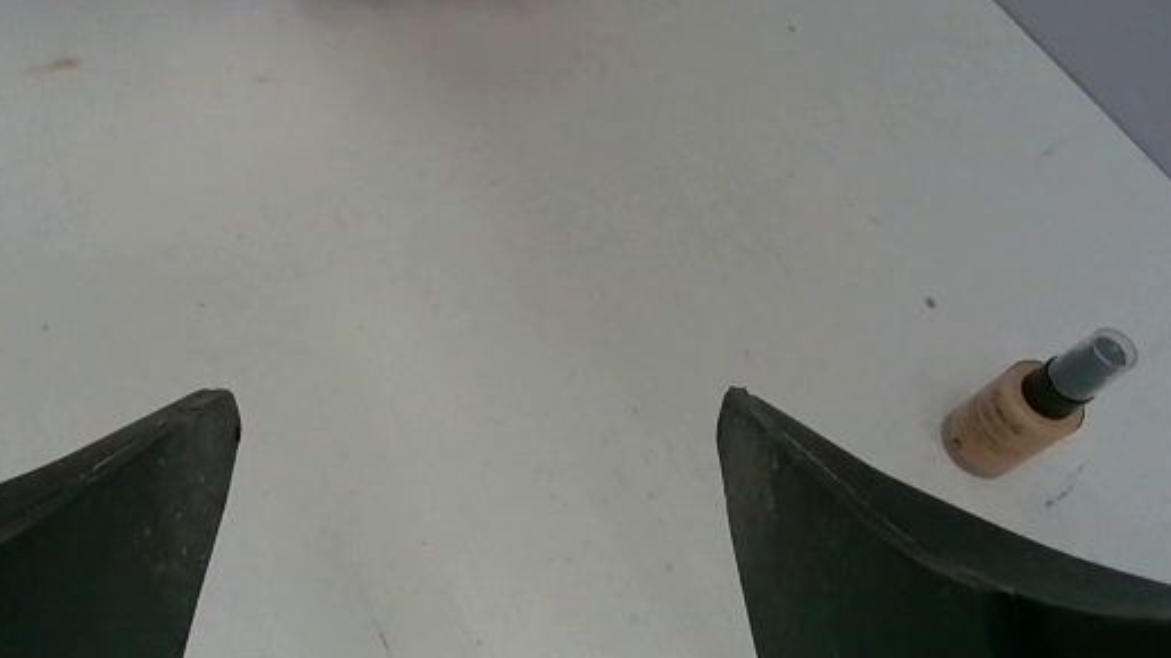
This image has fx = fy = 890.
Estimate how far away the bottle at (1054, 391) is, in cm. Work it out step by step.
Real span ~ 9.4 cm
Opposite edges: (949, 455), (1132, 345)
Span in the image = sqrt((1132 - 949)**2 + (455 - 345)**2) = 214 px
Distance = focal length * real span / span in the image = 890 * 9.4 / 214 = 39.1 cm
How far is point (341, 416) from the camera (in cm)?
38.6
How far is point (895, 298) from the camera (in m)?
0.465
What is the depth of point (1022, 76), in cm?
57.6
